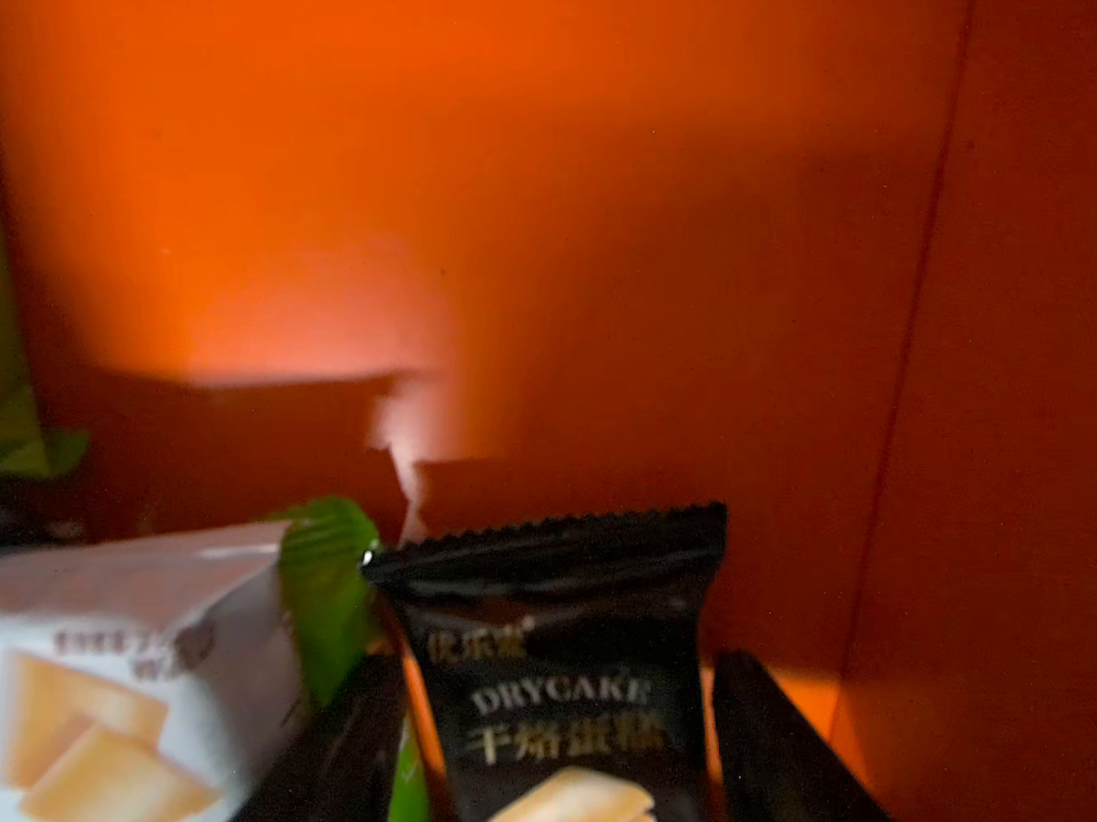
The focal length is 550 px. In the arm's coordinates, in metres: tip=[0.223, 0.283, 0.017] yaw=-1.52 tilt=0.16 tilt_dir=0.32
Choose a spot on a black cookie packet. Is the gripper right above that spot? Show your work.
Black cookie packet: pixel (565, 698)
Going straight down, the gripper lands at: (554, 681)
Gap right in the picture ~ 0.002 m
Gap up in the picture ~ 0.004 m
Picture right, in the arm's axes = (cos(yaw), sin(yaw)) = (cos(-1.52), sin(-1.52)) = (0.051, -0.999)
Picture up, in the arm's axes = (-sin(yaw), cos(yaw)) = (0.999, 0.051)
Move = gap right * picture right + gap up * picture up = 0.002 * (0.051, -0.999) + 0.004 * (0.999, 0.051) = (0.004, -0.002) m
Goal = tip + move = (0.223, 0.283) + (0.004, -0.002) = (0.227, 0.281) m
Distance to move = sqrt(0.004**2 + (-0.002)**2) = 0.004 m
Lined up (within 0.02 m)? 0.004 < 0.02, so yes
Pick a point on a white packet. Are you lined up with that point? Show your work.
White packet: pixel (75, 698)
Going straight down, the gripper lands at: (554, 681)
Gap right in the picture ~ -0.054 m
Gap up in the picture ~ 0.024 m, after correcting for the viewing angle (in raw pixels, the point is below the landing spot)
Picture right, in the arm's axes = (cos(yaw), sin(yaw)) = (cos(-1.52), sin(-1.52)) = (0.051, -0.999)
Picture up, in the arm's axes = (-sin(yaw), cos(yaw)) = (0.999, 0.051)
Move = gap right * picture right + gap up * picture up = -0.054 * (0.051, -0.999) + 0.024 * (0.999, 0.051) = (0.021, 0.055) m
Goal = tip + move = (0.223, 0.283) + (0.021, 0.055) = (0.244, 0.338) m
Distance to move = sqrt(0.021**2 + 0.055**2) = 0.059 m
Lined up (within 0.02 m)? 0.059 >= 0.02, so no
